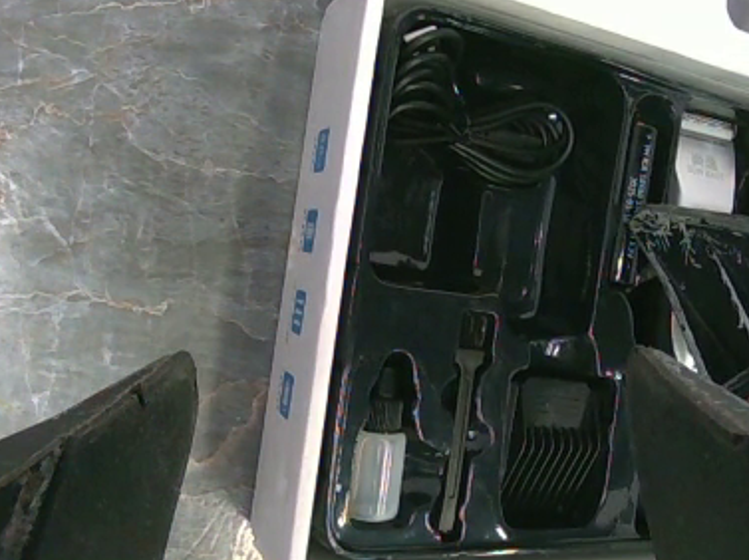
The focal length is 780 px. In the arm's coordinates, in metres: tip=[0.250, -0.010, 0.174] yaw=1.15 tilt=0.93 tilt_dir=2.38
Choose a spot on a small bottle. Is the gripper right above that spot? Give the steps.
Small bottle: pixel (382, 441)
Going straight down, the gripper lands at: (239, 310)
Error right in the picture: about 0.038 m
Error up in the picture: about -0.044 m
Picture right, in the arm's axes = (cos(yaw), sin(yaw)) = (cos(1.15), sin(1.15)) = (0.408, 0.913)
Picture up, in the arm's axes = (-sin(yaw), cos(yaw)) = (-0.913, 0.408)
Move = error right * picture right + error up * picture up = 0.038 * (0.408, 0.913) + (-0.044) * (-0.913, 0.408) = (0.056, 0.017) m
Target = tip + move = (0.250, -0.010) + (0.056, 0.017) = (0.306, 0.007) m
Length of the move = sqrt(0.056^2 + 0.017^2) = 0.059 m
Lined up (within 0.02 m)? 0.059 >= 0.02, so no
